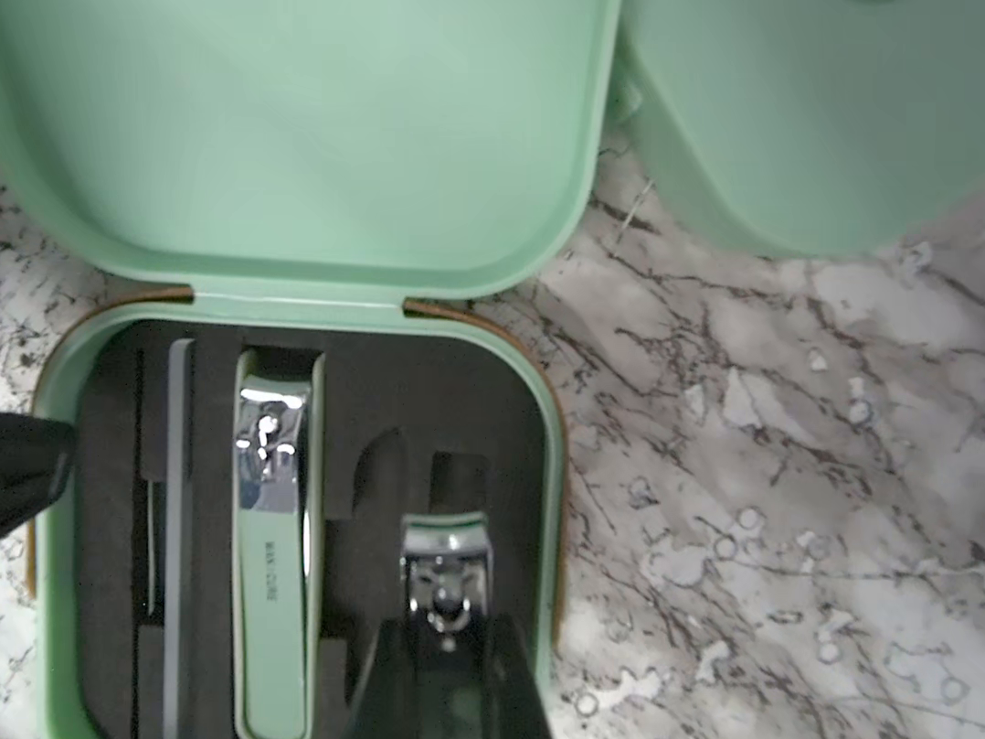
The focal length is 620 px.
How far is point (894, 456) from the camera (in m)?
0.137
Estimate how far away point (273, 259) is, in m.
0.111
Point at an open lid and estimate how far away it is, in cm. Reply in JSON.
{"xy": [273, 17], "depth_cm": 9.1}
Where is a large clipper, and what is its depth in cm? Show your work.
Location: (270, 588)
Opposite edges: (232, 553), (319, 554)
Span in the image = sqrt((319 - 232)^2 + (554 - 553)^2) = 87 px
Real span ≈ 1.8 cm
Depth = focal length * real span / span in the image = 620 * 1.8 / 87 = 12.8 cm
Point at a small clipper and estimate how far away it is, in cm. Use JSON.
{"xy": [444, 569], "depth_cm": 9.0}
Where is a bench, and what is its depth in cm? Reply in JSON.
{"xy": [919, 542], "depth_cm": 13.9}
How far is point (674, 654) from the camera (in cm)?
14.3
